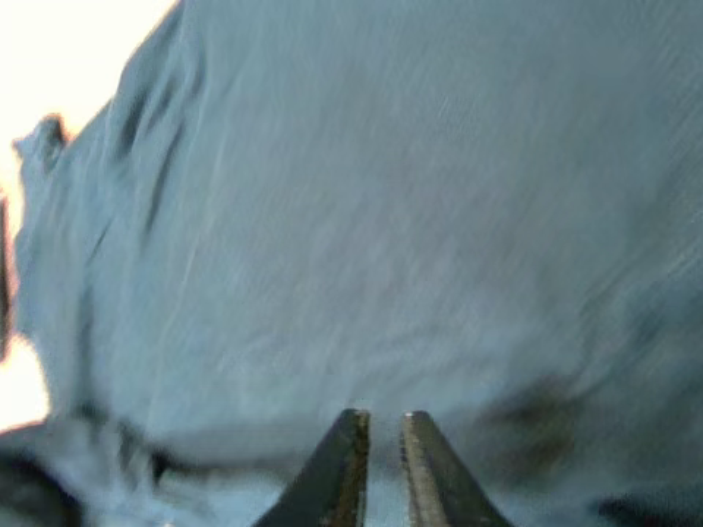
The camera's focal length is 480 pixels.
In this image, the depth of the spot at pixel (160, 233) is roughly 0.29 m.
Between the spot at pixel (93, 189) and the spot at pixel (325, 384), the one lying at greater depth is the spot at pixel (93, 189).
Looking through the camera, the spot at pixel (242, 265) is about 0.23 m away.
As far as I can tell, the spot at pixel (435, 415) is 0.15 m from the camera.
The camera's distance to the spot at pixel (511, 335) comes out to 0.13 m.
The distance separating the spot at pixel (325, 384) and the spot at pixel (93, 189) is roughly 0.28 m.
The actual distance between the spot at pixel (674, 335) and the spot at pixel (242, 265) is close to 0.18 m.
